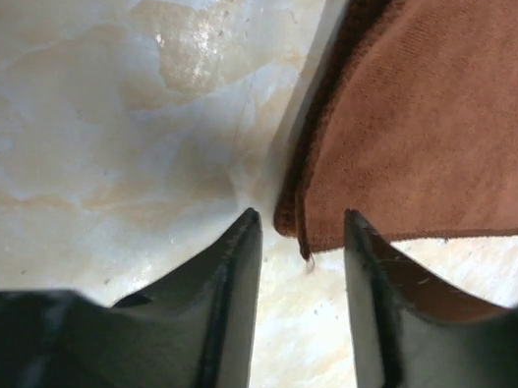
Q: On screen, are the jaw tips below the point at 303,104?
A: Yes.
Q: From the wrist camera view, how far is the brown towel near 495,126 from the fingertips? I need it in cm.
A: 13.9 cm.
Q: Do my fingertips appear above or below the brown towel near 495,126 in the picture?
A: Below.
